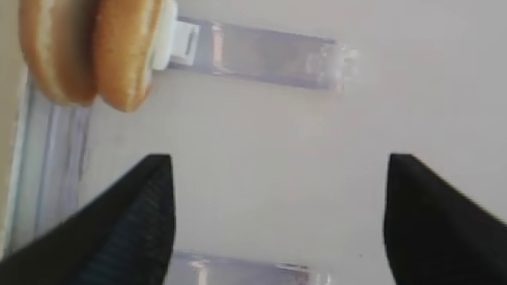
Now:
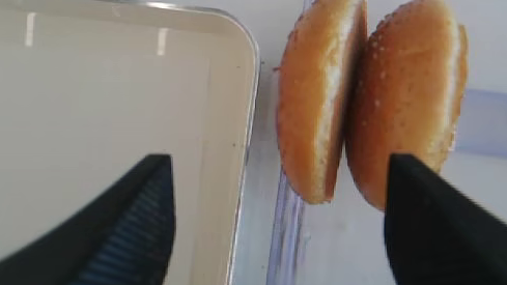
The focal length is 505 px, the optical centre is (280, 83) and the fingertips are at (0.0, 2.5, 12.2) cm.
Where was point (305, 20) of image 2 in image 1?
out of view
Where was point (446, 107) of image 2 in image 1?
[144, 18]
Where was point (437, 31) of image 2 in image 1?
out of view
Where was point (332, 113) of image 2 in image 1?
[51, 22]
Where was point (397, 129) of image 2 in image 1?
[109, 36]
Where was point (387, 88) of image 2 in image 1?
[105, 5]
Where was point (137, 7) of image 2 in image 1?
out of view
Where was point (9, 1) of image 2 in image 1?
out of view
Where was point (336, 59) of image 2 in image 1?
out of view
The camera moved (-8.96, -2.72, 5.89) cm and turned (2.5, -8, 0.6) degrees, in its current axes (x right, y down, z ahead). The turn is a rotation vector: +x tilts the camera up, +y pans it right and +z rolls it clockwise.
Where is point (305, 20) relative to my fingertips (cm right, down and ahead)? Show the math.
Match in image 1: out of view, so can't triangulate
Depth ≈ 20.2 cm
Right of the camera = (x - centre x) * depth / focal length = (305 - 280) * 20.2 / 505 = 1.0 cm
Down from the camera = (y - centre y) * depth / focal length = (20 - 83) * 20.2 / 505 = -2.5 cm
Offset = (right, down, depth) - fingertips = (1.0, -2.5, 20.2) - (0.0, 2.5, 12.2) = (1.0, -5.0, 8.0) cm
Between the fingers? no
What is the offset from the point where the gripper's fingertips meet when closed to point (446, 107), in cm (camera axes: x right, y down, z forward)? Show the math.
Match in image 1: (144, 18)
Lens distortion: small
Without the rotation = (144, 18) rotated by (-2.5, 8, -0.6) degrees = (217, 43)
Shift in x = 217 - 446 = -229 px
Pixels from centre = 217 - 280 = -63 px
Depth = (focal length * move right - pixels from centre * move ahead) / shift = (505 * (-8.96) - (-63) * 5.89) / (-229) = (-4524.8 - (-371.07)) / (-229) = -4153.73 / (-229) = 18.1 cm
Right of the camera = (x - centre x) * depth / focal length = (446 - 280) * 18.1 / 505 = 5.9 cm
Down from the camera = (y - centre y) * depth / focal length = (107 - 83) * 18.1 / 505 = 0.9 cm
Offset = (right, down, depth) - fingertips = (5.9, 0.9, 18.1) - (0.0, 2.5, 12.2) = (5.9, -1.6, 5.9) cm
Between the fingers? no
